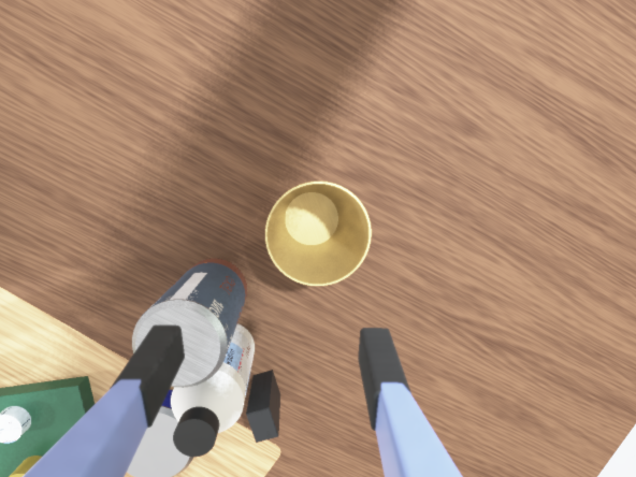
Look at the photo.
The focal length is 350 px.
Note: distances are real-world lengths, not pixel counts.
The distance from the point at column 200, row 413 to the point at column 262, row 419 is 87 mm.
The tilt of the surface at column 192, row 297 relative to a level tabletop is 89 deg.
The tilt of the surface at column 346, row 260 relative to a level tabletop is 85 deg.
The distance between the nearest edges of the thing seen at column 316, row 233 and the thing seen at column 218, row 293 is 50 mm.
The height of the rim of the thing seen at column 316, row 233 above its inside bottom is 87 mm.
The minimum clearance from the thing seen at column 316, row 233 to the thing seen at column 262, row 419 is 131 mm.
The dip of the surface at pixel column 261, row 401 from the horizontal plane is 90 deg.
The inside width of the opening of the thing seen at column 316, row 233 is 78 mm.
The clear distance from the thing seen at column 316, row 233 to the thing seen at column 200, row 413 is 96 mm.
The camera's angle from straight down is 12 deg.
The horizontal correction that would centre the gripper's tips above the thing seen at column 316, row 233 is 29 mm.
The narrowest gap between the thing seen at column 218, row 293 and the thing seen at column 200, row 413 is 5 mm.
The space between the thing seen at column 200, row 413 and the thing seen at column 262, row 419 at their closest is 13 mm.
